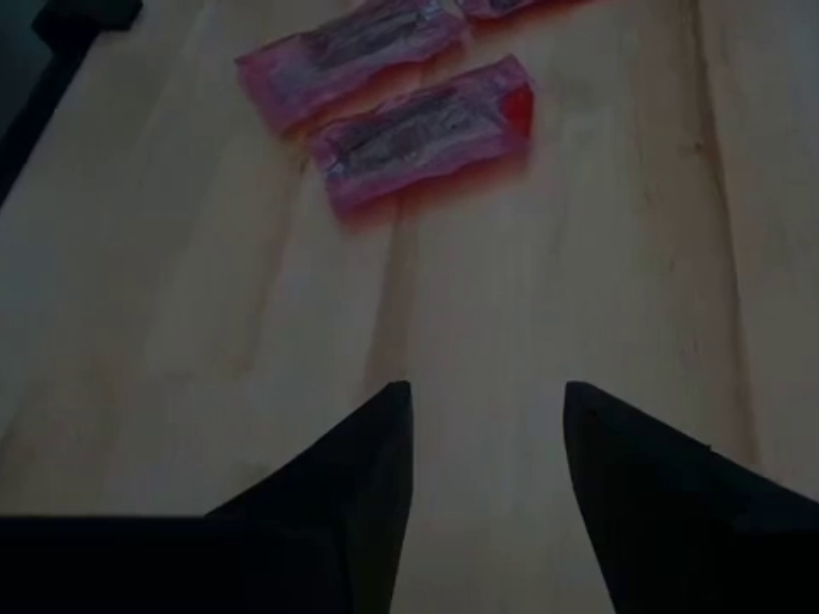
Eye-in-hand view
Teleop check: in the wrist view, should I jog up or down to line up with the small shiny red candy packet at pixel 458,125, and how far? Use cm. No need to be exact. 5 centimeters up
How far forward is the small shiny red candy packet at pixel 458,125, measured from the fingertips along where the gripper points? Use cm. No need to be exact. ~17 centimeters
